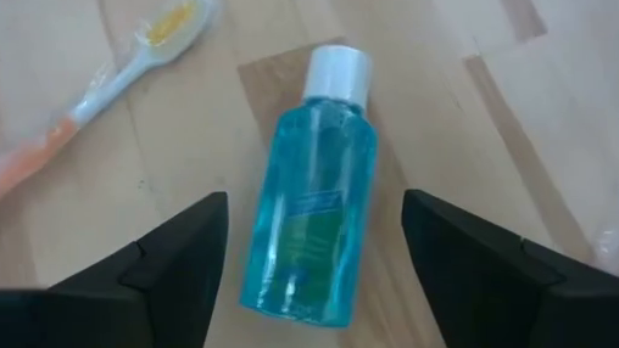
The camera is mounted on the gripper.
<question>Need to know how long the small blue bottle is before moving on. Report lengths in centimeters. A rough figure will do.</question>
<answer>About 9 cm</answer>
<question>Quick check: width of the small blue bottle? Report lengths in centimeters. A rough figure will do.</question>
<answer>About 3 cm</answer>
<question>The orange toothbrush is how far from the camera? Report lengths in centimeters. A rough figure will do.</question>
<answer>About 14 cm</answer>
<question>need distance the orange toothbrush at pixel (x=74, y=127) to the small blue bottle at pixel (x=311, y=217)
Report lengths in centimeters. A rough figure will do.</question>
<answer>About 9 cm</answer>
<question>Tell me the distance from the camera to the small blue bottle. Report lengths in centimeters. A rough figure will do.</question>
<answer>About 12 cm</answer>
